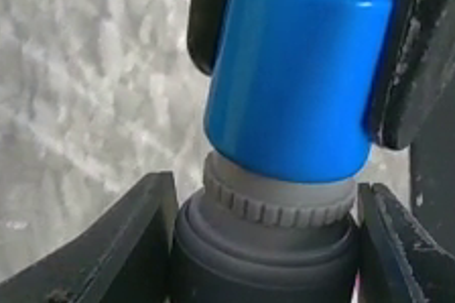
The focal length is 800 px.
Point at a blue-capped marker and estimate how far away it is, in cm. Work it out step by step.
Pixel: (263, 257)
Edges: (207, 137), (364, 163)
Size in the image = √((364 − 207)² + (163 − 137)²) = 159 px
Real size ≈ 2.5 cm
Distance from the camera = focal length × real size ÷ size in the image = 800 × 2.5 ÷ 159 = 12.6 cm
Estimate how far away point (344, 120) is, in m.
0.121
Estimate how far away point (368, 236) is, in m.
0.117
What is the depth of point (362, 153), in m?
0.127
